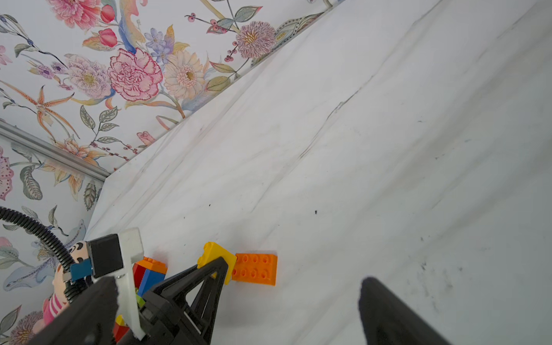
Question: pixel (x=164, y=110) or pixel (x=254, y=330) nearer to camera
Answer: Pixel (x=254, y=330)

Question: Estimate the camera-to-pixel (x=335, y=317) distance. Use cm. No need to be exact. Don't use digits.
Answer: Twenty-eight centimetres

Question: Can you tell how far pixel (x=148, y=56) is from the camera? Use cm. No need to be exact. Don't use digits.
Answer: Fifty-five centimetres

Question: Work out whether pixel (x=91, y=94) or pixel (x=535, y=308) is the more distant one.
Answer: Pixel (x=91, y=94)

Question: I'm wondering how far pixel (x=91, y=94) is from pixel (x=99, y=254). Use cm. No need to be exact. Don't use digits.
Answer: Fifty-seven centimetres

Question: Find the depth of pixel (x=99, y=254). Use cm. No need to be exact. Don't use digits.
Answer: Twenty-one centimetres

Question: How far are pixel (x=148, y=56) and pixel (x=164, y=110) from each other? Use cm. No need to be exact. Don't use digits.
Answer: Fifteen centimetres

